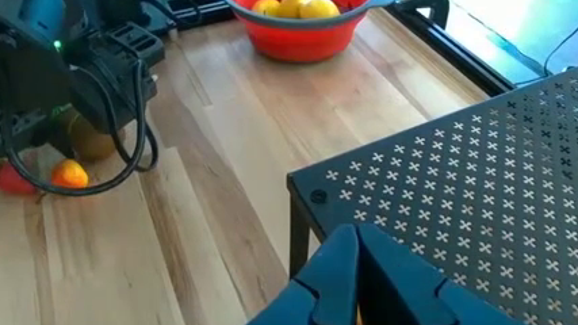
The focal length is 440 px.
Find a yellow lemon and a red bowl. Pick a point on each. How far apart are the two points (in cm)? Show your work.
Yellow lemon: at (318, 7), depth ≈ 53.2 cm
Red bowl: at (298, 41), depth ≈ 52.4 cm
Offset in the image plane ≈ 5.0 cm
Depth offset = 53.2 - 52.4 = 0.8 cm
Distance = sqrt(offset in the image plane^2 + depth offset^2) = sqrt(5.0^2 + 0.8^2) = 5.1 cm
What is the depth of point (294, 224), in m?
0.29
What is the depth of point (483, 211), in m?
0.24
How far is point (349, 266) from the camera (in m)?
0.08
